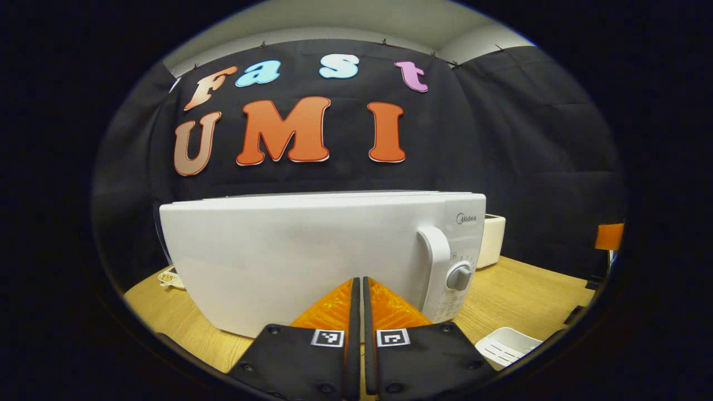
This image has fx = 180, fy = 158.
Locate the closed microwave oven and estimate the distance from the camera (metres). x=312, y=257, 0.152 metres
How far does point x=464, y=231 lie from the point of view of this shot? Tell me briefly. Point x=464, y=231 sits 0.176 metres from the camera.
